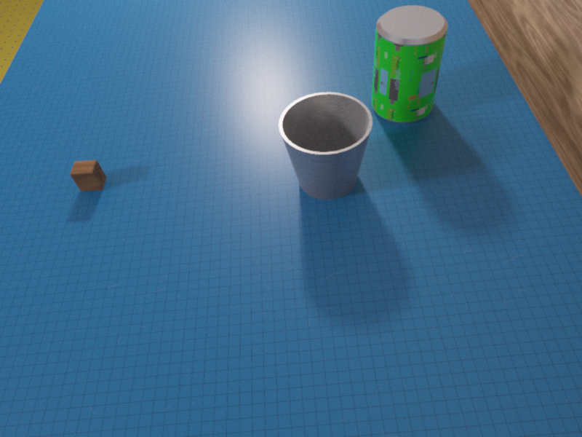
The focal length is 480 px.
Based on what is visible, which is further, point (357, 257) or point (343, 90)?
point (343, 90)

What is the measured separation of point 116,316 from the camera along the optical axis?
44.0 cm

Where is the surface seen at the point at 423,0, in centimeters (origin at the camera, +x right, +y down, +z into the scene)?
(20.5, -33.6, 73.5)

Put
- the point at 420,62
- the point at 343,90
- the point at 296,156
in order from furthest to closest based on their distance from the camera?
the point at 343,90 > the point at 420,62 > the point at 296,156

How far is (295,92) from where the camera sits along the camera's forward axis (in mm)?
622

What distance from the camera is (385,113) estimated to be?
1.844 ft

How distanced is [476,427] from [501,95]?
1.316 ft

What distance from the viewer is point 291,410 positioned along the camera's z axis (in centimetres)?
37.5

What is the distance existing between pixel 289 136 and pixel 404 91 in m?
0.146

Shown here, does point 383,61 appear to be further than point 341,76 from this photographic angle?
No

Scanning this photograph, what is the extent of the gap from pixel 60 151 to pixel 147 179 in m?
0.135

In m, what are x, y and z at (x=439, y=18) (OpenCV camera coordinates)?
(0.156, -0.210, 0.501)

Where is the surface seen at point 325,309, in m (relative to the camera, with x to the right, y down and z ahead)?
(0.031, 0.082, 0.426)

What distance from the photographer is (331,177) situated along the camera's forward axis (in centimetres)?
46.8

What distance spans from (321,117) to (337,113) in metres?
0.018

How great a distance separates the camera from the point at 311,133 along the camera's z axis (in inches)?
20.27

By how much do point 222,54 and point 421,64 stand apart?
31.2cm

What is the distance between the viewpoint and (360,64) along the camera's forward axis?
0.647m

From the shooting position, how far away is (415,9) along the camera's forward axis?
1.691ft

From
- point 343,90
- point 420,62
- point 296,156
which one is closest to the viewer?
point 296,156

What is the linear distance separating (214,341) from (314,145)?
237 millimetres

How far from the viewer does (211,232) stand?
491 millimetres

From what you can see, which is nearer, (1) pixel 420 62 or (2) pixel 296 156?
(2) pixel 296 156
